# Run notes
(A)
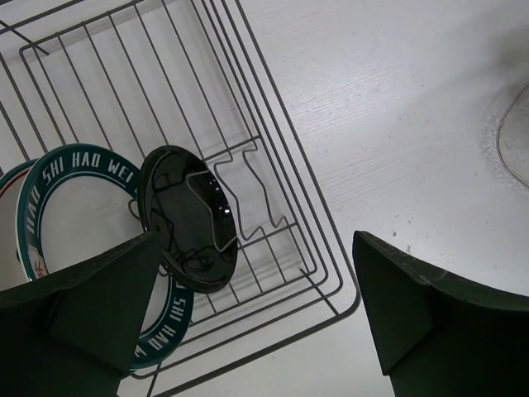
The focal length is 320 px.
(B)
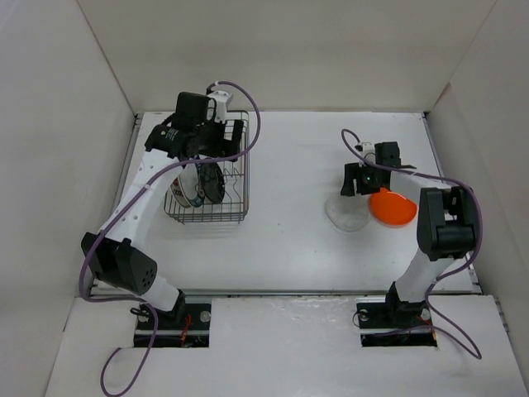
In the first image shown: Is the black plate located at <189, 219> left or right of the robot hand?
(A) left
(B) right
A
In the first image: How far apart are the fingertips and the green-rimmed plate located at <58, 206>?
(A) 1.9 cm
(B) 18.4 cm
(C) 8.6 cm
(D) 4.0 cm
B
